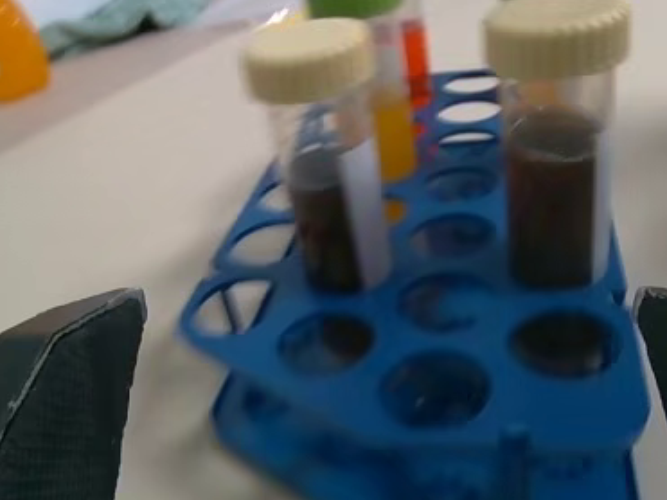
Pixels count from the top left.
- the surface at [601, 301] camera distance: 0.185 m
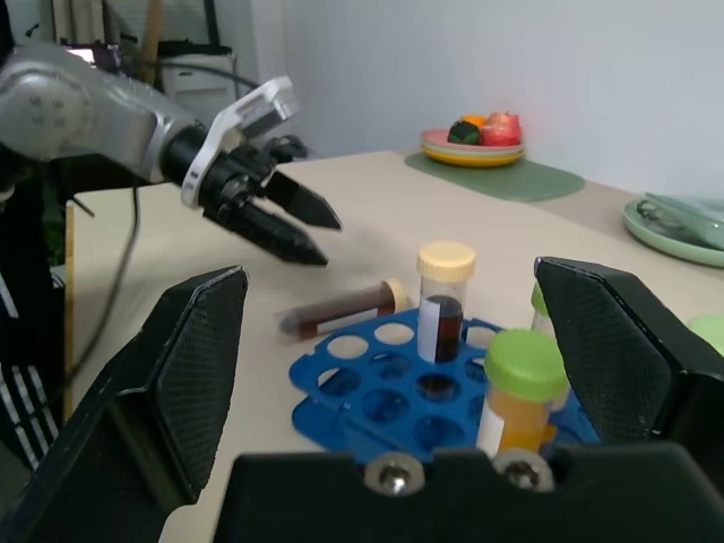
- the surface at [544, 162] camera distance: 0.830 m
